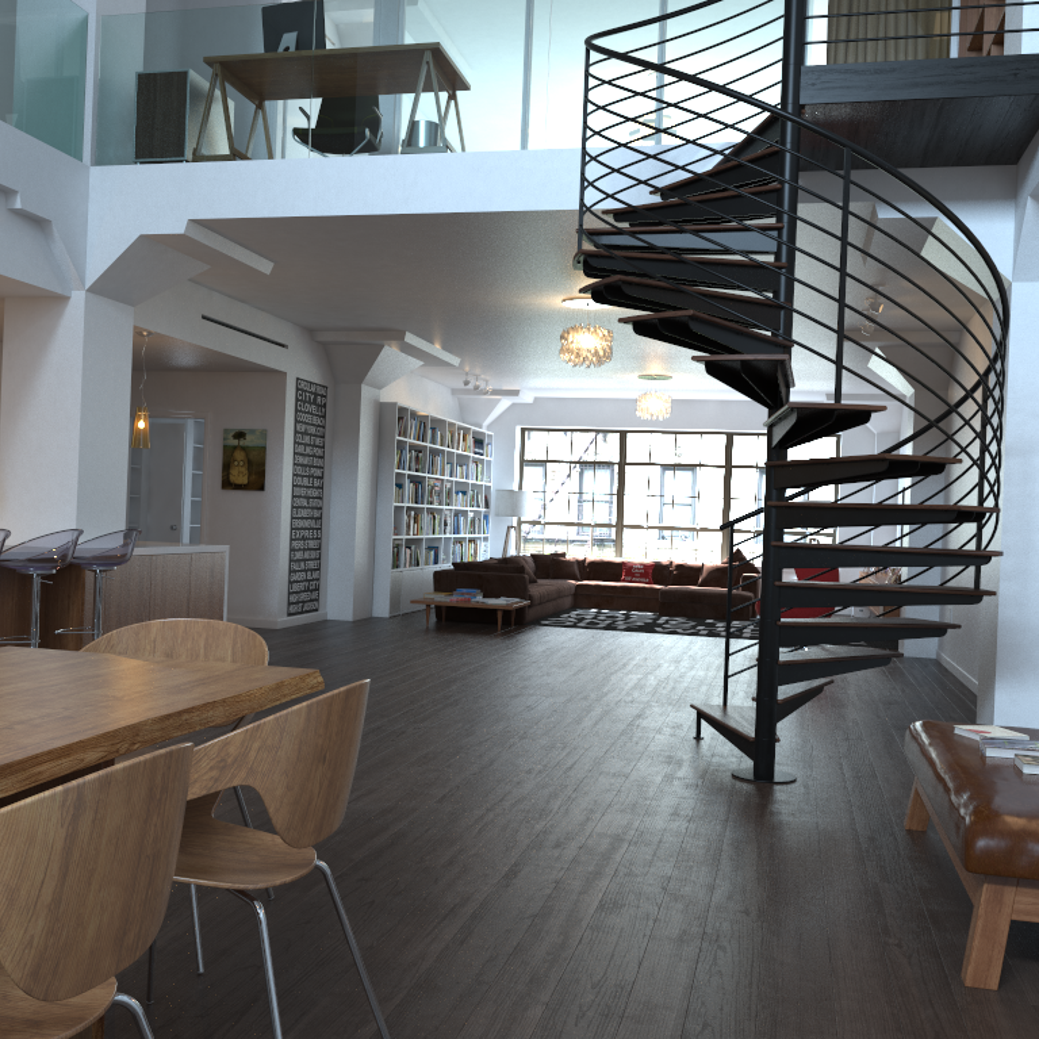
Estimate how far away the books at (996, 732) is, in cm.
434.0
